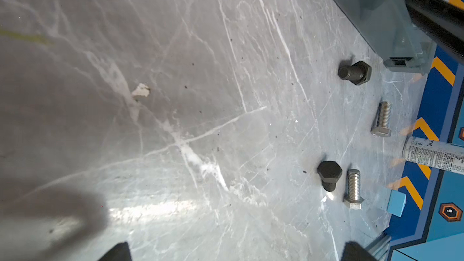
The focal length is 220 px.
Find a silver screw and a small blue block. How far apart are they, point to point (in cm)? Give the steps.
Silver screw: at (382, 130), depth ≈ 33.3 cm
Small blue block: at (397, 196), depth ≈ 53.1 cm
Gap in the image plane ≈ 22.4 cm
Depth gap = 53.1 - 33.3 = 19.8 cm
Total distance = √(gap in the image plane² + depth gap²) = √(22.4² + 19.8²) = 29.9 cm
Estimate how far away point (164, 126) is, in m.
0.12
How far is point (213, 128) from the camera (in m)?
0.14
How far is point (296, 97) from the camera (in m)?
0.19
